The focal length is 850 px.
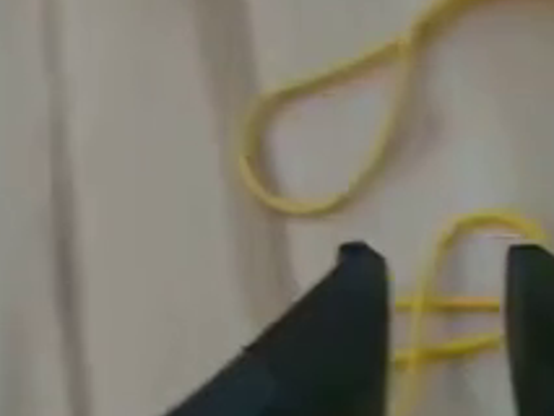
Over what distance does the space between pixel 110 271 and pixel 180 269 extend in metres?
0.014

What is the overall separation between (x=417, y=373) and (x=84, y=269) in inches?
2.77

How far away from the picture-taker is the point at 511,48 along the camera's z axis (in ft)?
0.587

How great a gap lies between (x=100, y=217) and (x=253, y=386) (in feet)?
0.384

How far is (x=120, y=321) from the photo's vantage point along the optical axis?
174 millimetres

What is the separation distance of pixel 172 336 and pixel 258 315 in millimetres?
17

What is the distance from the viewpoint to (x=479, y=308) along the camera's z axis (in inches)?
6.42

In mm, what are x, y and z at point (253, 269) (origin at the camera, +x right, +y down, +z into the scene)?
(-4, 12, 173)

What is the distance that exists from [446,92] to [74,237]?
0.275 feet

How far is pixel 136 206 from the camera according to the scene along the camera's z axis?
181 millimetres

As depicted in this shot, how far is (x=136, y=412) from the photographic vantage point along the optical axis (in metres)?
0.168

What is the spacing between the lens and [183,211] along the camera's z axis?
0.588ft

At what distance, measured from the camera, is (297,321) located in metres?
0.083

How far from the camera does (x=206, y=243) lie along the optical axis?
6.93 inches

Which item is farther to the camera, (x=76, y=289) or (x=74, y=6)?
(x=74, y=6)

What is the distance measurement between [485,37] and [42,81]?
99 mm

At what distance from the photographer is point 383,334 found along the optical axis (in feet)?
0.272

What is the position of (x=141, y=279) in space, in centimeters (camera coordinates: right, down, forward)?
(-2.7, 1.4, 17.6)

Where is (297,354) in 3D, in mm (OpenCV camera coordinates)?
(2, 13, 76)
